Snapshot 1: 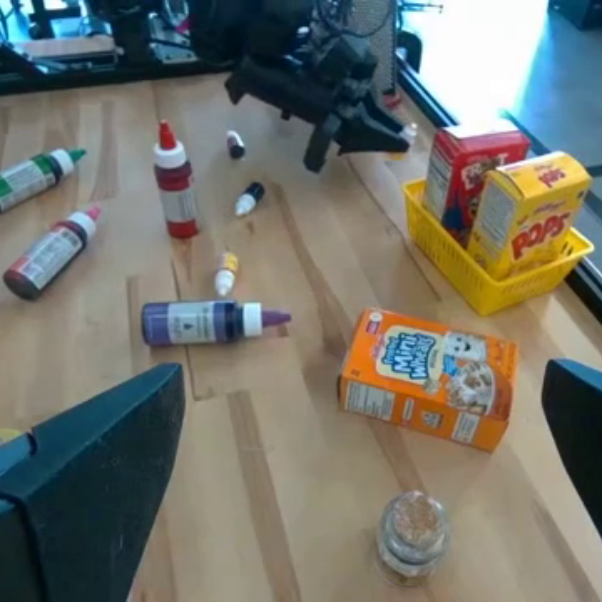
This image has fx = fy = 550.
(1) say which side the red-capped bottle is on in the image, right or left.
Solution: Left.
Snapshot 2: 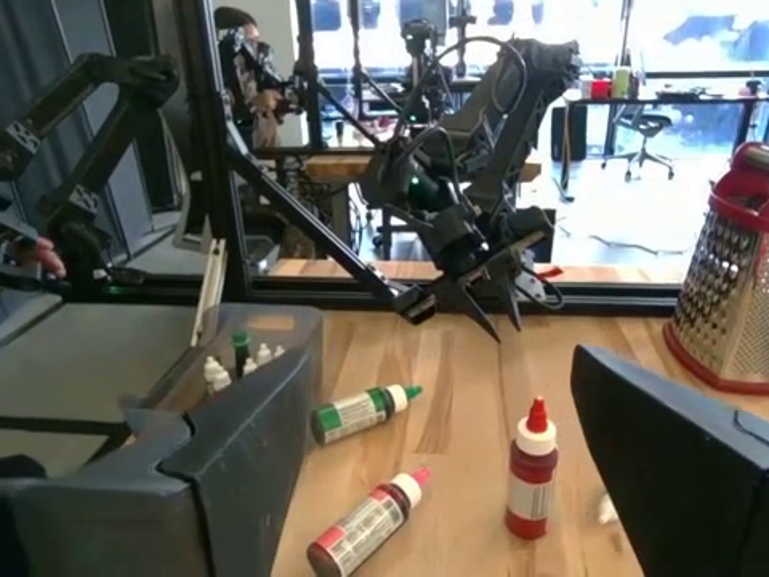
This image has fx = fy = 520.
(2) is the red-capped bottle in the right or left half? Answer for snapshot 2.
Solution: Right.
